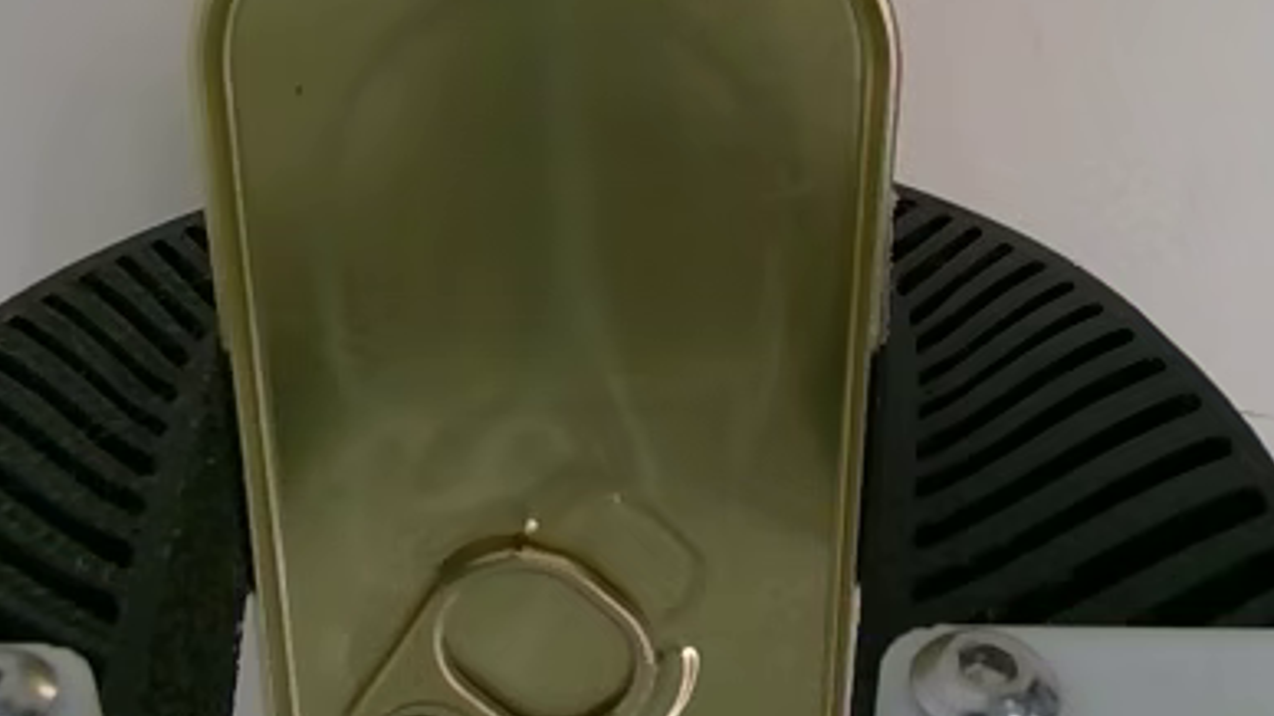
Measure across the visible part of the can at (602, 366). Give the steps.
Real size ≈ 5.2 cm
Endpoints: (234, 366), (868, 366)
Size in the image = 868 − 234 = 634 px
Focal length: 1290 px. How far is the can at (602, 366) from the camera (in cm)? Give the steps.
Distance = focal length × real size ÷ size in the image = 1290 × 5.2 ÷ 634 = 10.6 cm
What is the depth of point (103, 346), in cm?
10.5
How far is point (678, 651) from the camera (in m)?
0.114
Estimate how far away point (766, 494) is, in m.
0.111
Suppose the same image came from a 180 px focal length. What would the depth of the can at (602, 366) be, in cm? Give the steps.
Distance = focal length × real size ÷ size in the image = 180 × 5.2 ÷ 634 = 1.5 cm
